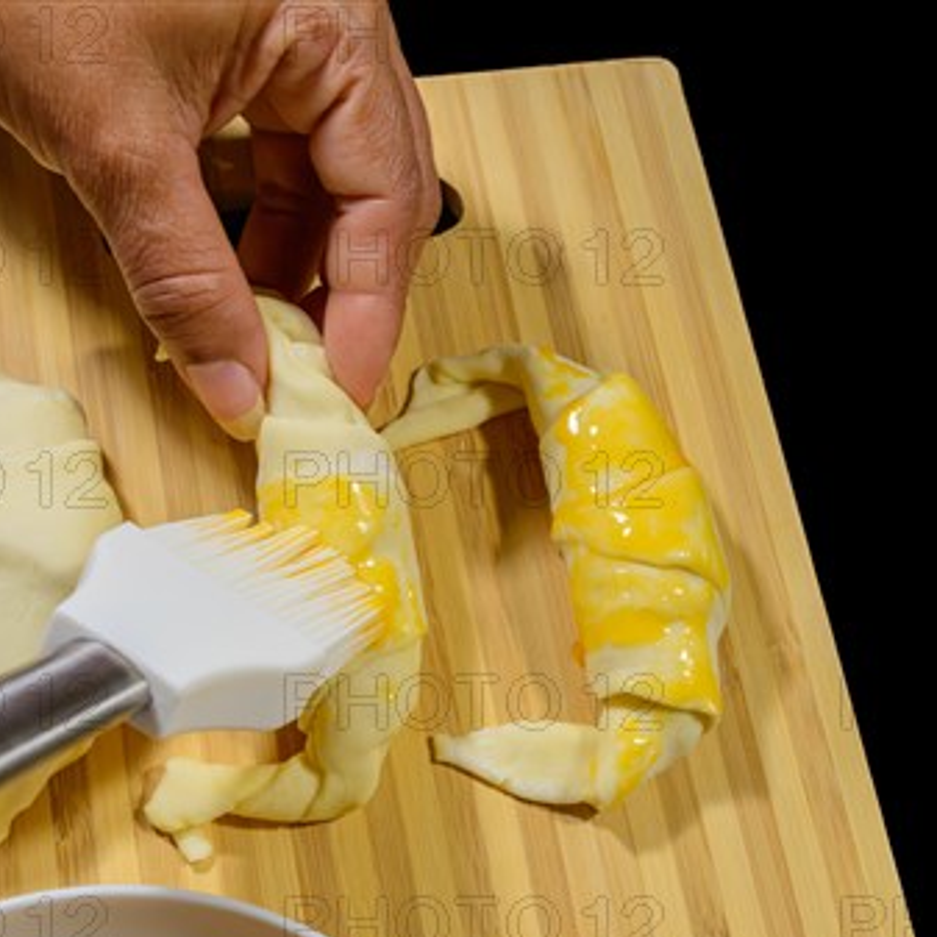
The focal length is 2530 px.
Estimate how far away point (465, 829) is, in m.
0.620
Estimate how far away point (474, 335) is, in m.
0.675
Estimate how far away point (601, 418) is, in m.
0.640
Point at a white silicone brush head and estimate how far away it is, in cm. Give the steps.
Position in the image: (221, 618)
Opposite edges: (59, 607), (379, 629)
Span in pixels = sqrt((379 - 59)**2 + (629 - 607)**2) = 321 px
True span ~ 6.8 cm
Distance = focal length * true span / span in pixels = 2530 * 6.8 / 321 = 53.6 cm
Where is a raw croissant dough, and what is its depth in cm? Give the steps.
Position in the image: (379, 549)
Opposite edges: (290, 816), (318, 332)
Span in pixels = sqrt((318 - 290)**2 + (816 - 332)**2) = 485 px
True span ~ 11.7 cm
Distance = focal length * true span / span in pixels = 2530 * 11.7 / 485 = 61.0 cm
